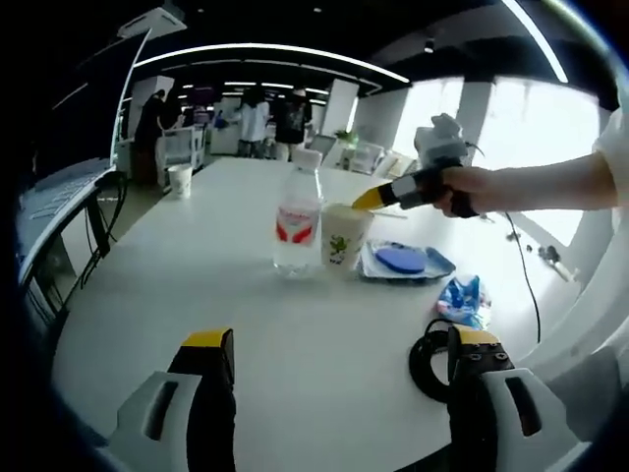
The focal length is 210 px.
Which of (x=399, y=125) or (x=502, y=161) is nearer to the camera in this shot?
(x=502, y=161)

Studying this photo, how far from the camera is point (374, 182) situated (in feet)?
3.409

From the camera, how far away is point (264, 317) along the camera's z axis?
0.227 m

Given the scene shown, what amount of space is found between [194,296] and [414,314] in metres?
0.308

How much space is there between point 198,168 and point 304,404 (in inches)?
116.36

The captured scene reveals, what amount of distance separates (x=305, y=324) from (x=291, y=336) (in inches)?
0.96

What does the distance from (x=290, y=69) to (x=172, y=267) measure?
5.706 metres

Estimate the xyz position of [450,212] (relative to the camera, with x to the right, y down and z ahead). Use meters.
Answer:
(0.172, -0.044, 0.273)

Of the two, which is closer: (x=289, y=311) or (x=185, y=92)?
(x=289, y=311)

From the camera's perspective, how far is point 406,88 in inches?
138.76

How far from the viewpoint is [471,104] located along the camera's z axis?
2121mm

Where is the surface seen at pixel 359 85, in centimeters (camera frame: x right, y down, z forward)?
(67.9, -433.6, 452.3)

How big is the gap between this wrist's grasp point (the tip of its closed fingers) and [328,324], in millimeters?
126

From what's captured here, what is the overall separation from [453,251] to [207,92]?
3.635 metres

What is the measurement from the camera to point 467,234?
0.683m

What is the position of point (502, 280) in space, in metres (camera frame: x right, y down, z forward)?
(0.465, 0.105, 0.432)

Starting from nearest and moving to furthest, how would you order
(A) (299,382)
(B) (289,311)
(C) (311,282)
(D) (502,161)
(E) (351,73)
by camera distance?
1. (A) (299,382)
2. (B) (289,311)
3. (C) (311,282)
4. (D) (502,161)
5. (E) (351,73)

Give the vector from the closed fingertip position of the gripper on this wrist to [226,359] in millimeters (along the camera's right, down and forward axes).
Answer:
(-47, 3, -49)

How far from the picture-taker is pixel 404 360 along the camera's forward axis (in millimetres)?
209

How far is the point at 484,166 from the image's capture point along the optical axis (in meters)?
2.145

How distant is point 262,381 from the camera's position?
0.521 feet

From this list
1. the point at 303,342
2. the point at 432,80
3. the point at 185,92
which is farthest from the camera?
the point at 432,80

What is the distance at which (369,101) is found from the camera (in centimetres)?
501.6

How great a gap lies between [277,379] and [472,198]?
318 millimetres

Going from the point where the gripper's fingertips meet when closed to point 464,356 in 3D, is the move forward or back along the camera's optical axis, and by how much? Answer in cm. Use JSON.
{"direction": "back", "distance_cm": 5.4}

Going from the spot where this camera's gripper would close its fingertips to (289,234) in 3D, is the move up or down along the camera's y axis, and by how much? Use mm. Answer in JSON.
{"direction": "up", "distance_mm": 60}
